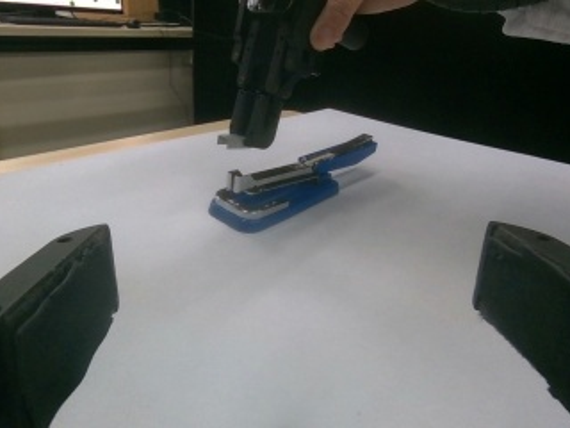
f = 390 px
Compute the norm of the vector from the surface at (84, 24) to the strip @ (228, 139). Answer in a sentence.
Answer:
The actual distance between the surface at (84, 24) and the strip @ (228, 139) is close to 1431 millimetres.
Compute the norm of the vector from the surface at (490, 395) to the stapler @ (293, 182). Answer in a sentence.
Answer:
The actual distance between the surface at (490, 395) and the stapler @ (293, 182) is close to 216 millimetres.
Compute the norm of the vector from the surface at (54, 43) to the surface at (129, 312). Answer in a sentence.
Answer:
The actual distance between the surface at (54, 43) and the surface at (129, 312) is close to 1410 millimetres.
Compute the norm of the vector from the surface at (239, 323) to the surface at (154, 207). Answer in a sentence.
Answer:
The actual distance between the surface at (239, 323) and the surface at (154, 207) is close to 156 millimetres.
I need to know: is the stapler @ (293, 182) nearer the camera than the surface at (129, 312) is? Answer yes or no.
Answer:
no
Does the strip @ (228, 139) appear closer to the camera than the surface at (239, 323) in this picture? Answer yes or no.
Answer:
no
